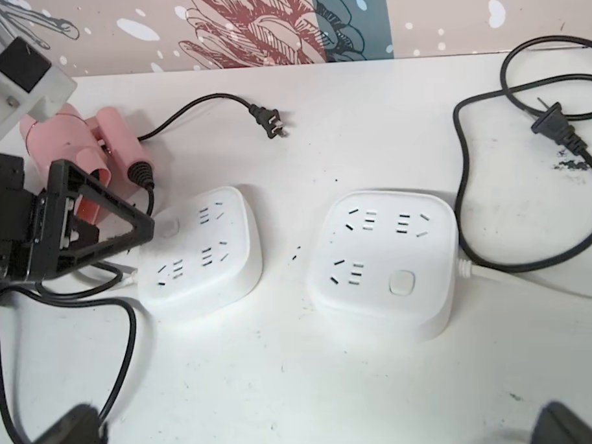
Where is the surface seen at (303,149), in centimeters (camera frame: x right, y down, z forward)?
(0.8, -6.9, 43.4)

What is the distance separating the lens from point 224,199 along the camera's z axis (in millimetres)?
385

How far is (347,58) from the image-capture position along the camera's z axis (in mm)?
528

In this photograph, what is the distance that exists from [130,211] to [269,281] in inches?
4.65

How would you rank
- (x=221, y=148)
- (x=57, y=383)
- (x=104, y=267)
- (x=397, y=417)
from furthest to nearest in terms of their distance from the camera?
(x=221, y=148) → (x=104, y=267) → (x=57, y=383) → (x=397, y=417)

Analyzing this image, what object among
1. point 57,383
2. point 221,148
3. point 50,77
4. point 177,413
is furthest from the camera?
point 221,148

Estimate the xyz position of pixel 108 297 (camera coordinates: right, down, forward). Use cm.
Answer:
(-16.6, 6.1, 40.6)

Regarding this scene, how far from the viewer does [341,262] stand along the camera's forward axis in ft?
1.020

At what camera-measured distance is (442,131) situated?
38.8 centimetres

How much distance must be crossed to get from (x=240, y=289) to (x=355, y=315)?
4.05 inches

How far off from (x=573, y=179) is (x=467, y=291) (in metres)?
0.120

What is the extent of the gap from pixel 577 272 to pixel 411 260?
10.8 cm

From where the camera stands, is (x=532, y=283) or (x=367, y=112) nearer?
(x=532, y=283)

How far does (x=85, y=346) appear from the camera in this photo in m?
0.382

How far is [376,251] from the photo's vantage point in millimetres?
306

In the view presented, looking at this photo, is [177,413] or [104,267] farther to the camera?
[104,267]

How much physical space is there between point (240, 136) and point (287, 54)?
0.149 m

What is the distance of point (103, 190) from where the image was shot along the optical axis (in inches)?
11.31

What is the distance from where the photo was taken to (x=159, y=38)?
614 mm

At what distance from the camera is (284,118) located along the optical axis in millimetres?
471

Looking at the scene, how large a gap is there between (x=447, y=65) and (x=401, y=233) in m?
0.221

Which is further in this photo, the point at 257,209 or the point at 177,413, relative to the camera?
the point at 257,209

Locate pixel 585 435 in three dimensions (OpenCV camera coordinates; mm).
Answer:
(54, 37, 82)
